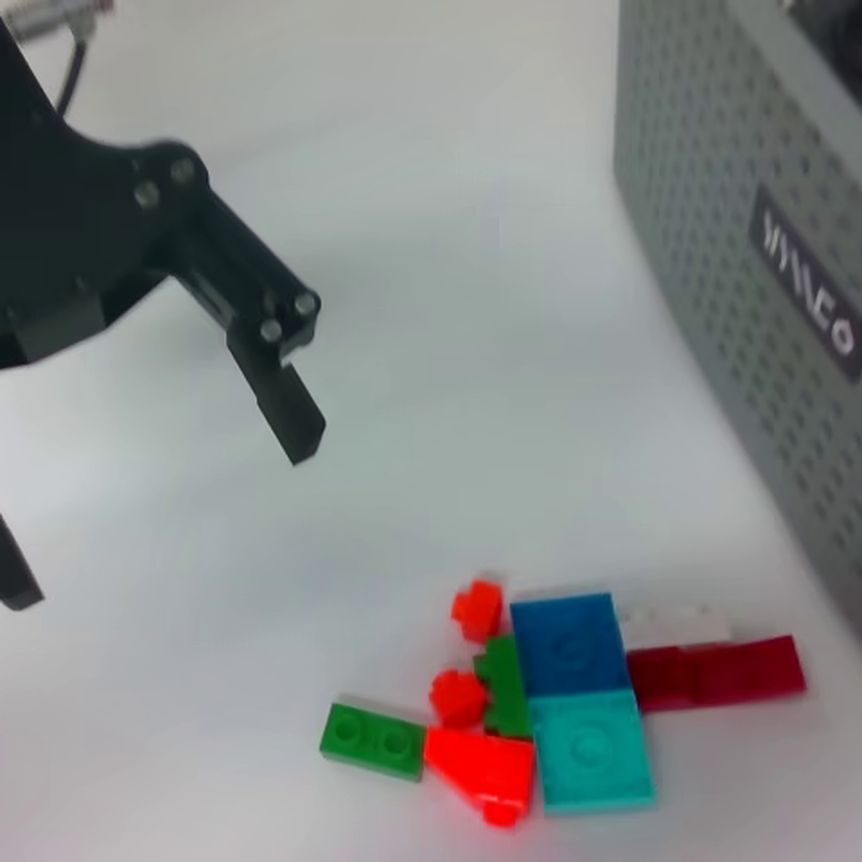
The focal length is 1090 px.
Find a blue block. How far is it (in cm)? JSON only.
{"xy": [571, 654], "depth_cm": 33.2}
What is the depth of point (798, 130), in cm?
24.7
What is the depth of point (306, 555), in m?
0.37
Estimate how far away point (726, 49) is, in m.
0.27
